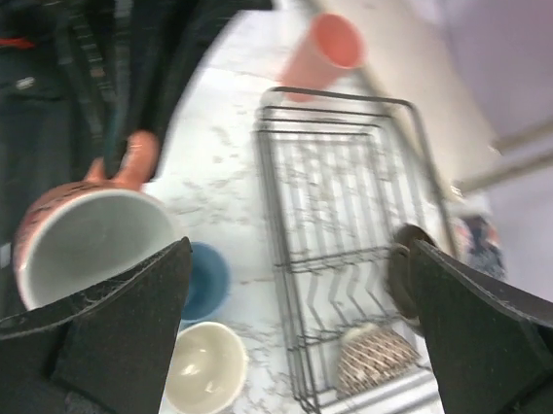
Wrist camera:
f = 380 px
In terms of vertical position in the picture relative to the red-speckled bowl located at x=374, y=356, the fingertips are further up.
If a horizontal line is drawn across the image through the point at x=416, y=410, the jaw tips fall above it.
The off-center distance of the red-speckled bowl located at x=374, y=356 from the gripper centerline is 8.3 centimetres to the right.
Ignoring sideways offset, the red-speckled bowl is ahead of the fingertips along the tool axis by 6.0 centimetres.
